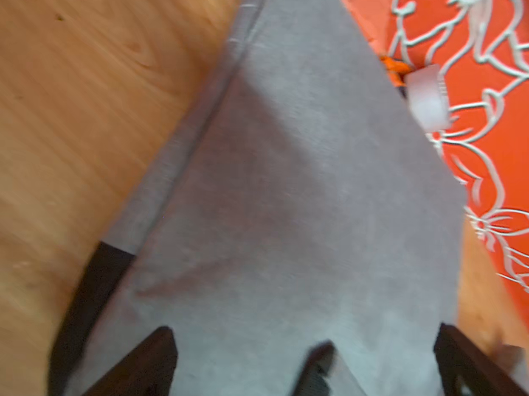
Operator: How far across, left or right, is the grey laptop bag at [286, 197] from the jaws, in centimetres?
Robot: left by 0.9cm
Operator: How far should the end effector advance along its axis to be level with the grey laptop bag at [286, 197], in centimetres?
Robot: roughly 9.3cm
